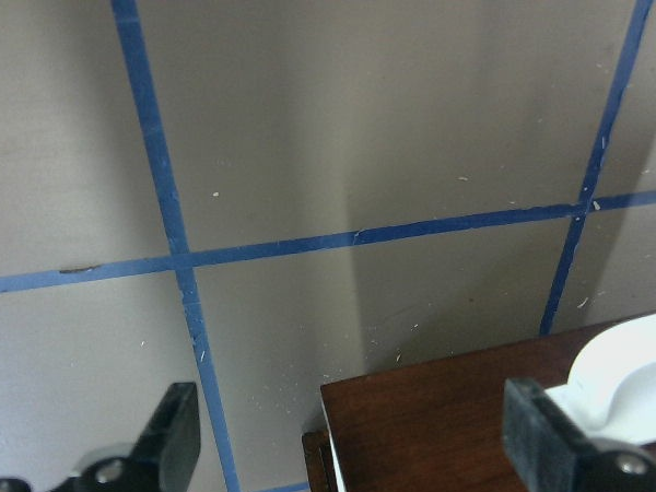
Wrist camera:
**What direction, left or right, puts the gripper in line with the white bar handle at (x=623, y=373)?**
For the white bar handle at (x=623, y=373), it's right.

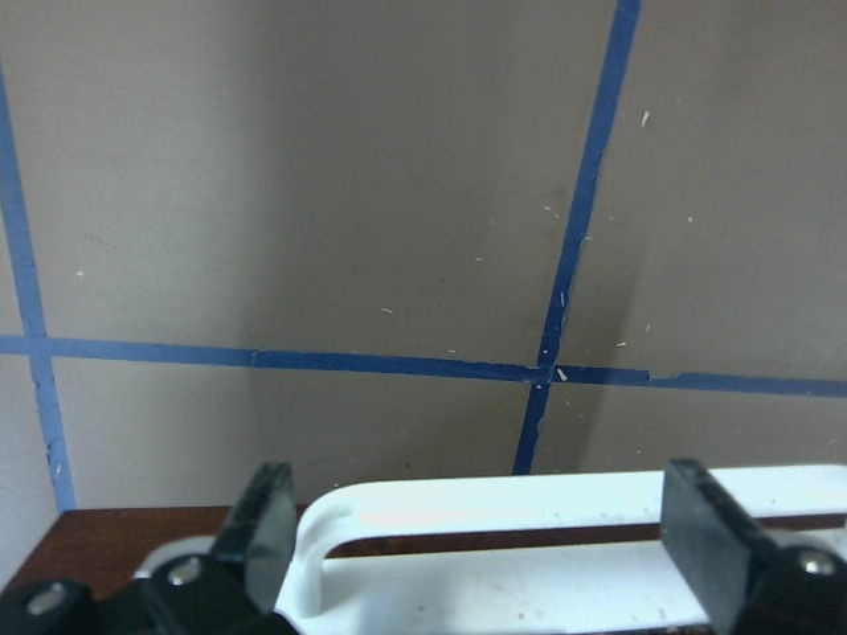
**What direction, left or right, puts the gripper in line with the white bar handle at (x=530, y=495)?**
For the white bar handle at (x=530, y=495), it's right.

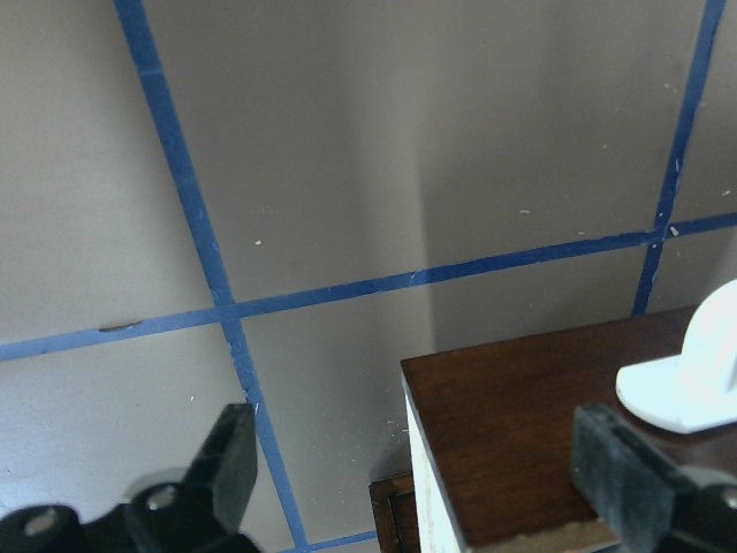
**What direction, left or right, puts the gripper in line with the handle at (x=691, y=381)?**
For the handle at (x=691, y=381), it's right.

